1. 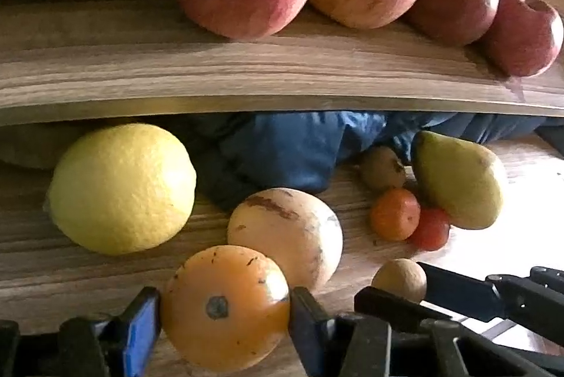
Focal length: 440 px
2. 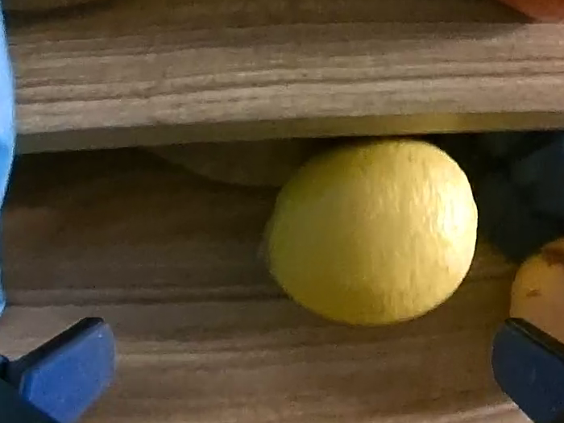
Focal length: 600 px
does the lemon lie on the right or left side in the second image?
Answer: right
